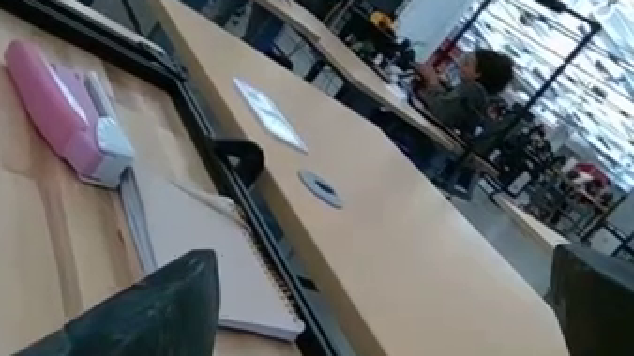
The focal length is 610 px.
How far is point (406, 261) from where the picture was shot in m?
0.749

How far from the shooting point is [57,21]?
2.169 feet

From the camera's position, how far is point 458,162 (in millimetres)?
3181

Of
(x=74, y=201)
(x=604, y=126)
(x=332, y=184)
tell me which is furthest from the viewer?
(x=604, y=126)

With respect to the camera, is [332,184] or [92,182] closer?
[92,182]

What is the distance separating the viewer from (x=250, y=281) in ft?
1.531

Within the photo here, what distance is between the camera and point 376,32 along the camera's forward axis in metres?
3.605

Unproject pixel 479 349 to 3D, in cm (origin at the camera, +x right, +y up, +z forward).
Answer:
(17.8, -18.8, 66.3)

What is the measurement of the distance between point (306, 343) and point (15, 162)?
252 millimetres

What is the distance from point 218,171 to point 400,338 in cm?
25.7

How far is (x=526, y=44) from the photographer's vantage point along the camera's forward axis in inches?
167.99

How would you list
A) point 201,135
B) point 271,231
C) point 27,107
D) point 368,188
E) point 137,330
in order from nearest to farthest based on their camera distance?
point 137,330
point 27,107
point 271,231
point 201,135
point 368,188

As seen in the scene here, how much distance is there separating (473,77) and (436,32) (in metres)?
0.806

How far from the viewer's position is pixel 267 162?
2.299 feet

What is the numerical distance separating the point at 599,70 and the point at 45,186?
4562 mm

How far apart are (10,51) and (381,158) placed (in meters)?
0.775

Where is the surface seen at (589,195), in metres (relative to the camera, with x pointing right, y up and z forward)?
(1.812, -0.118, 3.994)

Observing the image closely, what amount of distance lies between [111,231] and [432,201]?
81.7 centimetres

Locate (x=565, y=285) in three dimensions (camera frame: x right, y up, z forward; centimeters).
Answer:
(4.1, -1.8, 10.0)

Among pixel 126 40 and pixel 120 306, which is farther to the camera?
pixel 126 40

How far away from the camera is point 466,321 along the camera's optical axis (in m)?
0.712

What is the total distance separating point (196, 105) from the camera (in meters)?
0.757

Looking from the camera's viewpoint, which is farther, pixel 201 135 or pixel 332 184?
pixel 332 184
